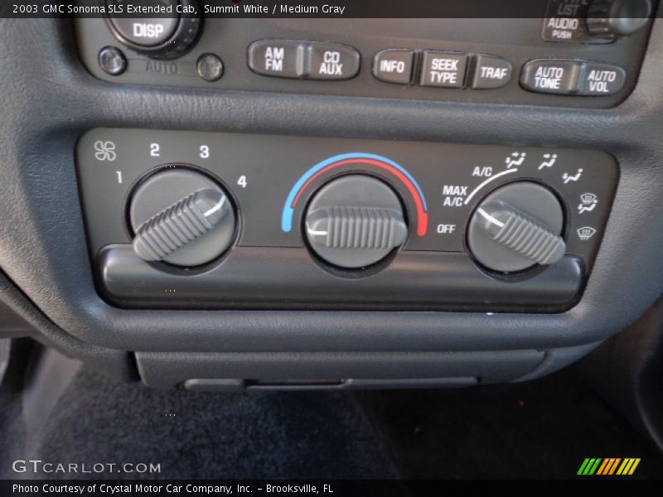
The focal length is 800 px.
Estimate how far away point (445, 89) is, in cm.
29.2
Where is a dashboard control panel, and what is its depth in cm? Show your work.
Location: (338, 224)
Edge pixels: (85, 215), (599, 228)
Span in pixels = sqrt((599 - 85)^2 + (228 - 215)^2) = 514 px
True span: about 20.3 cm
Depth = focal length * true span / span in pixels = 800 * 20.3 / 514 = 31.6 cm
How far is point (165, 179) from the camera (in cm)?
30.2
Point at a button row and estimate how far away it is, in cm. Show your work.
Location: (431, 69)
Edge pixels: (249, 56), (623, 79)
Span in pixels = sqrt((623 - 249)^2 + (79 - 56)^2) = 375 px
True span: about 13.5 cm
Depth = focal length * true span / span in pixels = 800 * 13.5 / 375 = 28.8 cm
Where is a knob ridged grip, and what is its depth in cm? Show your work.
Location: (356, 228)
Edge pixels: (307, 226), (407, 229)
Span in pixels = sqrt((407 - 307)^2 + (229 - 226)^2) = 100 px
True span: about 3.8 cm
Depth = focal length * true span / span in pixels = 800 * 3.8 / 100 = 30.4 cm
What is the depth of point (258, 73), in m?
0.284
